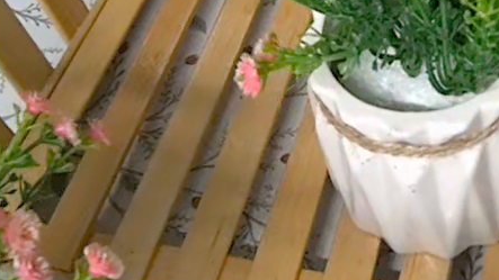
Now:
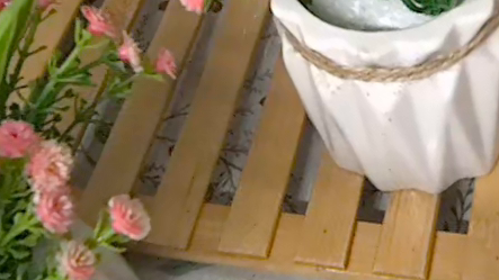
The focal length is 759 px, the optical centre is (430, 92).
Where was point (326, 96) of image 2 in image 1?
[354, 165]
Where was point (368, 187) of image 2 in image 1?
[385, 248]
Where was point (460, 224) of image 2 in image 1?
out of view
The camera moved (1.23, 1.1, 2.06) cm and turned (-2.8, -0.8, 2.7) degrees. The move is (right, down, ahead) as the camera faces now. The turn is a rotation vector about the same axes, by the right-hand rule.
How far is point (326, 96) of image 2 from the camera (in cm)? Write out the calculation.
Same point in image 1: (354, 165)
Lens distortion: small
Without the rotation = (354, 165) rotated by (2.8, 0.8, -2.7) degrees = (368, 131)
Parallax in x = 368 − 326 = 42 px
Pixels from centre = 368 − 430 = -62 px
Depth = (focal length × move right − pixels from centre × move ahead) ÷ parallax = (759 × 1.23 − (-62) × 2.06) ÷ 42 = (933.57 − (-127.72)) ÷ 42 = 1061.29 ÷ 42 = 25.3 cm
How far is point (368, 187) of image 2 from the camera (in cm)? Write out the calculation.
Same point in image 1: (385, 248)
Lens distortion: small, but non-square pixels can throw off triangulation
Estimated depth ≈ 30.7 cm
